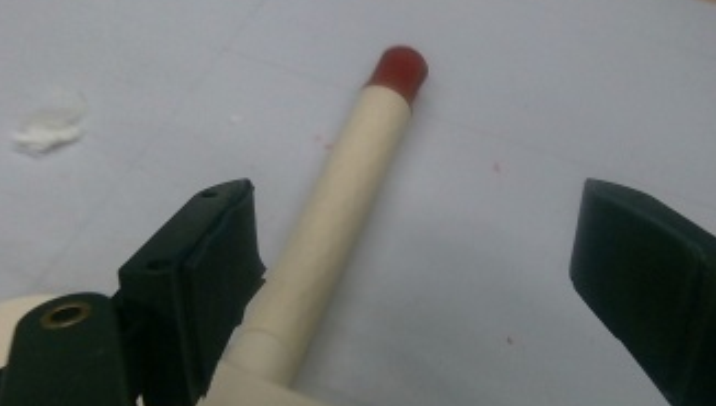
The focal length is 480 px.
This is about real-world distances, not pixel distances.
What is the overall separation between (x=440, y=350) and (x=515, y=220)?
0.061 meters

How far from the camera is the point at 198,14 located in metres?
0.235

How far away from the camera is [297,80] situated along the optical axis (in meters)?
0.217

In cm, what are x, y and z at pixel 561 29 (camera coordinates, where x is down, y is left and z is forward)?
(-9.3, -10.9, 24.9)

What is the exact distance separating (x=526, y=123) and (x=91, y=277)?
18.3 cm

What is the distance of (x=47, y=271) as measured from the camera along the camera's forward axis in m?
0.165

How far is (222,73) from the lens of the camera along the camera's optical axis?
0.216 meters

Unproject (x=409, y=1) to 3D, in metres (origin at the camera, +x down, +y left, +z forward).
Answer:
(-0.108, -0.028, 0.252)

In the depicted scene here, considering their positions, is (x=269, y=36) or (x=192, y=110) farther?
(x=269, y=36)

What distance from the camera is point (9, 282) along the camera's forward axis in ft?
0.531

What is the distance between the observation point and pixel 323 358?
155 millimetres

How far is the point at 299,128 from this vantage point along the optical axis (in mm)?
203

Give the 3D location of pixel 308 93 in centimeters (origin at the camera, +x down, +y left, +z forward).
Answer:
(-4.9, 2.2, 21.3)

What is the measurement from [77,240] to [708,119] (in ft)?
0.913

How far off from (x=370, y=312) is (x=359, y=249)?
2.4 centimetres

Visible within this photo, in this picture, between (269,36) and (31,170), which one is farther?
(269,36)

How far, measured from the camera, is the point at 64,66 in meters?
0.212

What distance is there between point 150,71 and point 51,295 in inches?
4.09

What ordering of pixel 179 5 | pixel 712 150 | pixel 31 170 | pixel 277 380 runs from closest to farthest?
pixel 277 380
pixel 31 170
pixel 712 150
pixel 179 5

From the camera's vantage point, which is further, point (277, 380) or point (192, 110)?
point (192, 110)

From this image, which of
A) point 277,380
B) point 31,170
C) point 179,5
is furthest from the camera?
point 179,5

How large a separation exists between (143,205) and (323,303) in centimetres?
7.7

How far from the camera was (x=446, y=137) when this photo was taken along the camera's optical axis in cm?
20.6
